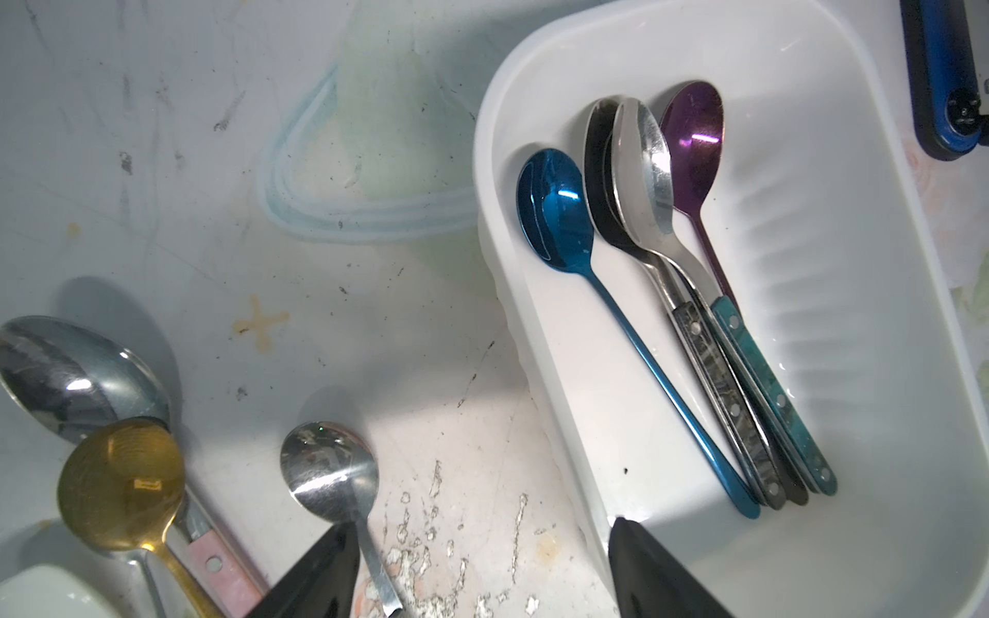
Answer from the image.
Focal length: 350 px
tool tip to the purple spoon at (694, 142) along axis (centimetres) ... 12.1
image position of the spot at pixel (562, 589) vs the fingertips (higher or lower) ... lower
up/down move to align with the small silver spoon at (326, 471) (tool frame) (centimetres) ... down 2.4
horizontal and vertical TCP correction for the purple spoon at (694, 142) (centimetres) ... right 9.9, then up 8.5
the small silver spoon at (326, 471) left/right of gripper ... left
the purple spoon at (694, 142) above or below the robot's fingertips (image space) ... above
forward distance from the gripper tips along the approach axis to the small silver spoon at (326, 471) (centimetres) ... 3.7
